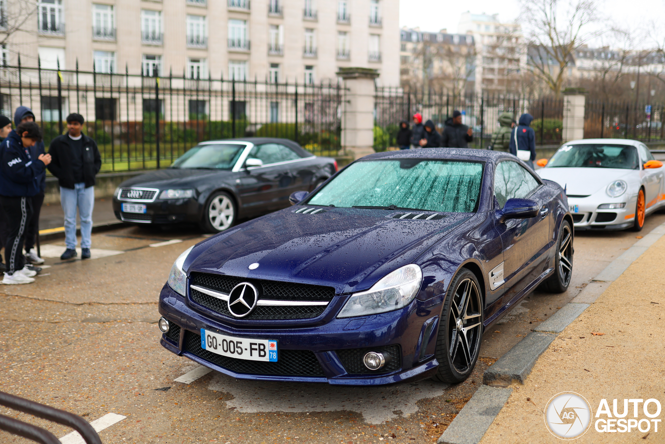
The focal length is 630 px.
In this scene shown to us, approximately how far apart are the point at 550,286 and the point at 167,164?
12547mm

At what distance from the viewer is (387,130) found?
837 inches

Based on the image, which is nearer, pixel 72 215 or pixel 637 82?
pixel 72 215

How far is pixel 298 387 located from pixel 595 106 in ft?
85.0

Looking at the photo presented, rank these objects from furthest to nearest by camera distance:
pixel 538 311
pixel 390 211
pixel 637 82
pixel 637 82
pixel 538 311
pixel 390 211

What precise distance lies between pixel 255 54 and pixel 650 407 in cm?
5184

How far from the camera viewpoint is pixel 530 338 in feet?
14.6

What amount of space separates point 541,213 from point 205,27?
4817 cm

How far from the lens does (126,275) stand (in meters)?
7.15

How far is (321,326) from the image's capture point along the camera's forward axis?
332cm

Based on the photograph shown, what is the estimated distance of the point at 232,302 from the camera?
138 inches

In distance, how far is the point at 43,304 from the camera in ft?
19.5

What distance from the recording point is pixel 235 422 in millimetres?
3465

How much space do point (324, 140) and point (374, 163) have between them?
46.6 feet

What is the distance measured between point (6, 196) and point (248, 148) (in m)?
4.61

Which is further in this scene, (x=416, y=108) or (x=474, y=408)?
(x=416, y=108)

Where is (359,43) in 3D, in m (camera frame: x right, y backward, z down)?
(2.50, -59.22, -16.70)

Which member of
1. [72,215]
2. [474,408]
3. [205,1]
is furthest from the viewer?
[205,1]

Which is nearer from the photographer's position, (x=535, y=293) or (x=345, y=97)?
(x=535, y=293)

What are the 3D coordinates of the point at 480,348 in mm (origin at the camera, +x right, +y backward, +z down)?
(1084, -4613, 924)

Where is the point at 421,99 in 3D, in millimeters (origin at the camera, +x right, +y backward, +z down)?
(2880, -20516, -3980)

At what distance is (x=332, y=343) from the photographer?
129 inches

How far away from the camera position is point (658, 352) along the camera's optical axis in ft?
13.8
